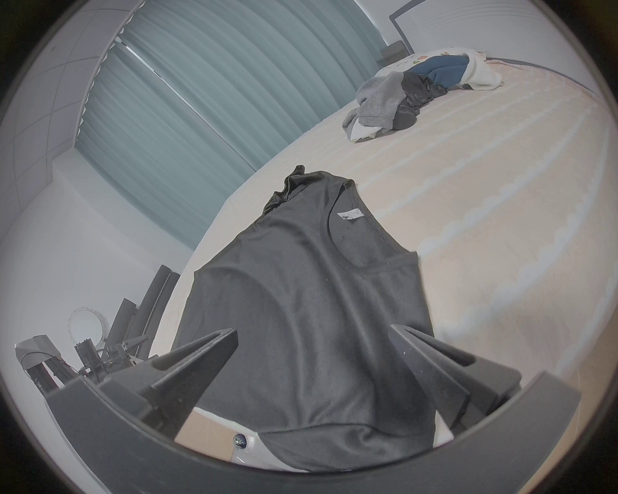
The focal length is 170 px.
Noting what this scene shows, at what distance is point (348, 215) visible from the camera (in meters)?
0.228

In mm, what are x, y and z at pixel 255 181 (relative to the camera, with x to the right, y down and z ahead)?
(-332, -407, 972)

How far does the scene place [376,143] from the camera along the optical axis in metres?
0.318

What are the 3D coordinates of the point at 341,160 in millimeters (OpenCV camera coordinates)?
(78, -206, 365)

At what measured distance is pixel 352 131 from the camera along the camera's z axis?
1.212 ft

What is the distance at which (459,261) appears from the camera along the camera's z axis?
113mm

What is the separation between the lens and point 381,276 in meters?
0.150

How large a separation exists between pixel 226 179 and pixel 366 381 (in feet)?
6.279

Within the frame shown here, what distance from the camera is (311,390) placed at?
11.9 cm

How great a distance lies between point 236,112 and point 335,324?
1727mm

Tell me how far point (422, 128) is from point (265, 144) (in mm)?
1457

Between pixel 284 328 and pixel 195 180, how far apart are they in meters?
2.010

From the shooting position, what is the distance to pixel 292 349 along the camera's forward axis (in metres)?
0.158

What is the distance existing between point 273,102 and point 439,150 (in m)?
1.500

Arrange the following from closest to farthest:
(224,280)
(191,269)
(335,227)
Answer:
(335,227) < (224,280) < (191,269)

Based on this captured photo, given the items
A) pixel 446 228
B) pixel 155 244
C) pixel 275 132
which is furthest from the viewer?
pixel 155 244

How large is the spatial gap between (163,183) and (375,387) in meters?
2.386

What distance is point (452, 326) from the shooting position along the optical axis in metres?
0.093

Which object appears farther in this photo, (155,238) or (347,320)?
(155,238)

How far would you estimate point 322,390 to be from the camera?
0.114 m

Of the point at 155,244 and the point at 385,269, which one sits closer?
the point at 385,269

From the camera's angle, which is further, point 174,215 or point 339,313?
point 174,215

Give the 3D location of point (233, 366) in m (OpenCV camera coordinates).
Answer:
(-0.105, 0.167, 0.189)
